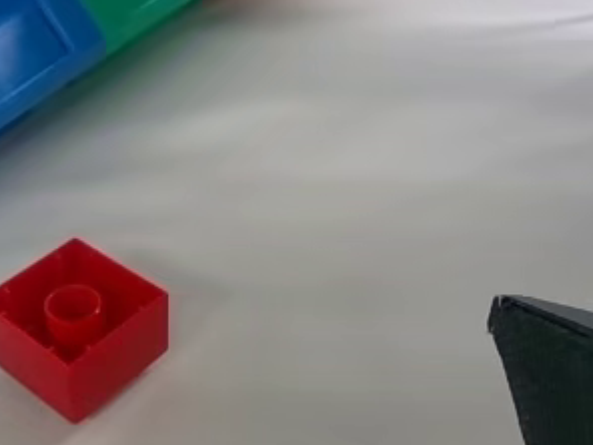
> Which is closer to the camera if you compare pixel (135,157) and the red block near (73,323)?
The red block near (73,323).
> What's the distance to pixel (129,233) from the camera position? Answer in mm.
227 mm.
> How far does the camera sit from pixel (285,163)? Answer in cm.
26.1 cm.
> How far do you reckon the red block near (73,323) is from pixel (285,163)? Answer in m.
0.112 m.
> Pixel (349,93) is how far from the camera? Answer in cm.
30.0 cm.
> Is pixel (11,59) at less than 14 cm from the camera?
Nope.
